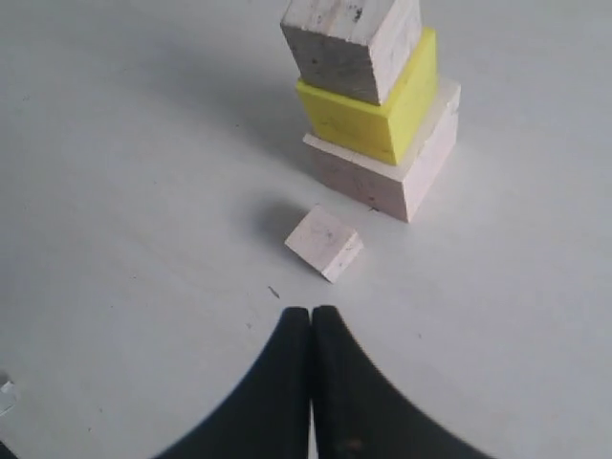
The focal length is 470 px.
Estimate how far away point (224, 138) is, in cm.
45.3
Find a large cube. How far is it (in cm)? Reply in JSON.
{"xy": [394, 190], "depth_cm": 32.1}
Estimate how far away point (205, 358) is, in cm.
37.5
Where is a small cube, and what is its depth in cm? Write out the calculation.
Position in the image: (328, 244)
Opposite edges: (300, 221), (350, 262)
Apparent size = sqrt((350 - 300)^2 + (262 - 221)^2) = 65 px
Actual size ≈ 5.1 cm
Distance from the camera = focal length * actual size / apparent size = 470 * 5.1 / 65 = 36.9 cm
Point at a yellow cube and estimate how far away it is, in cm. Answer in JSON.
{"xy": [377, 131], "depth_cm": 27.2}
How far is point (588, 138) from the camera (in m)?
0.36
